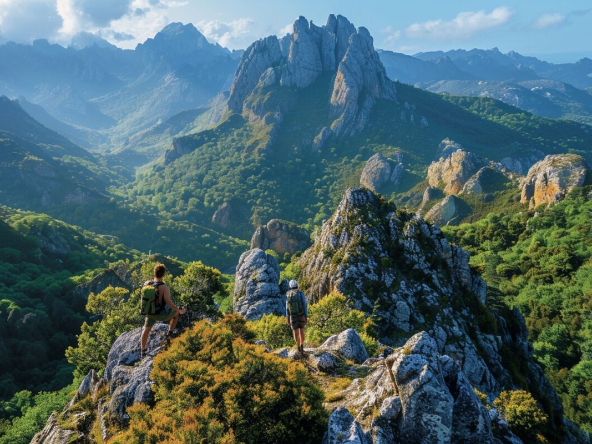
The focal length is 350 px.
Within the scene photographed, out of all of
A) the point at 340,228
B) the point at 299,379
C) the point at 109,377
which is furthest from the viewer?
the point at 340,228

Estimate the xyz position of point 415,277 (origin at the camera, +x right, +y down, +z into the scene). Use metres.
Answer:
(14.15, 6.64, 41.86)

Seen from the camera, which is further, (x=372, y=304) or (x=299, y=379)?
(x=372, y=304)

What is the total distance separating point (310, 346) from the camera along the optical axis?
83.3 ft

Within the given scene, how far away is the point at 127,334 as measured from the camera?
19615 millimetres

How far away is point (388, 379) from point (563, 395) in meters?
60.9

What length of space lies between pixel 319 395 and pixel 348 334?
7.71 metres

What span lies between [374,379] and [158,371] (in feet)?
28.2

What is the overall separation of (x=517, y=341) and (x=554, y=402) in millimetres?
7144

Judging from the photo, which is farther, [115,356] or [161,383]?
[115,356]

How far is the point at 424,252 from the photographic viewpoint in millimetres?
43363

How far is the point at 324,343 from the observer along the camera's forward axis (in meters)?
21.5

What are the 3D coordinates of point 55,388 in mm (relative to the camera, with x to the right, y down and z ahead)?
(-36089, 24955, 52084)

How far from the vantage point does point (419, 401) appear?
11068 millimetres

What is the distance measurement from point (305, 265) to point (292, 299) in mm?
38689

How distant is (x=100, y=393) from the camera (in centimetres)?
1671

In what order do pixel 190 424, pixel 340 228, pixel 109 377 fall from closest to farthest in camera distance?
1. pixel 190 424
2. pixel 109 377
3. pixel 340 228

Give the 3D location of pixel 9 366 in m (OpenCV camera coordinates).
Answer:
(-46.88, 23.68, 56.68)

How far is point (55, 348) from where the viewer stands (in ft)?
206

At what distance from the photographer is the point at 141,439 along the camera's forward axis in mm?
10772

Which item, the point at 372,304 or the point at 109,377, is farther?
the point at 372,304

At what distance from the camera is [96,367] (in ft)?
98.6

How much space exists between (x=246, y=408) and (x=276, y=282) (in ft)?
95.6
